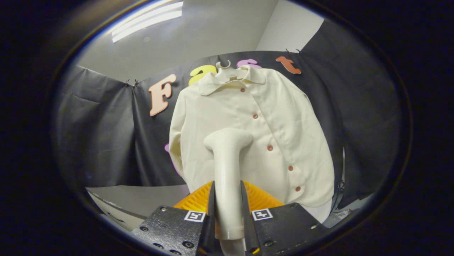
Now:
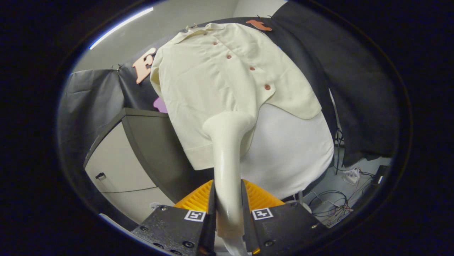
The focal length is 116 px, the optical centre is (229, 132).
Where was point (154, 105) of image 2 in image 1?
[166, 148]
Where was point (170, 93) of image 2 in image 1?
[197, 182]
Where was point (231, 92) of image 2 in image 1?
hidden
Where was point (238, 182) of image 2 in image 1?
moved
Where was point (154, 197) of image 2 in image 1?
out of view
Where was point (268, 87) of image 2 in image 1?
[299, 188]
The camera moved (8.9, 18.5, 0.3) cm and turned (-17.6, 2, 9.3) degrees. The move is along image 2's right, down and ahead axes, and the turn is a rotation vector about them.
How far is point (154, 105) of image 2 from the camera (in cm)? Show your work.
Match in image 1: (166, 148)
Lens distortion: too large to triangulate
Depth ≈ 64.1 cm
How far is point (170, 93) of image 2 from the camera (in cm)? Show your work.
Match in image 1: (197, 182)
Lens distortion: too large to triangulate
Depth ≈ 26.7 cm
